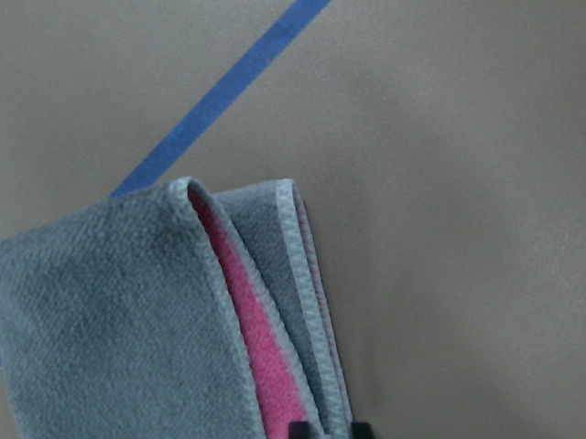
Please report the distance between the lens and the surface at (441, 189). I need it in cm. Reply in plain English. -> The camera sees the surface at (441, 189) at a depth of 15.8 centimeters.
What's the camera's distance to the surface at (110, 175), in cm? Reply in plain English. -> The z-distance from the camera to the surface at (110, 175) is 17.8 centimeters.
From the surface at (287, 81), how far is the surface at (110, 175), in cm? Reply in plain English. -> The surface at (110, 175) lies at a distance from the surface at (287, 81) of about 8.4 centimeters.
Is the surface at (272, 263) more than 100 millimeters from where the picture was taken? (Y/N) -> Y
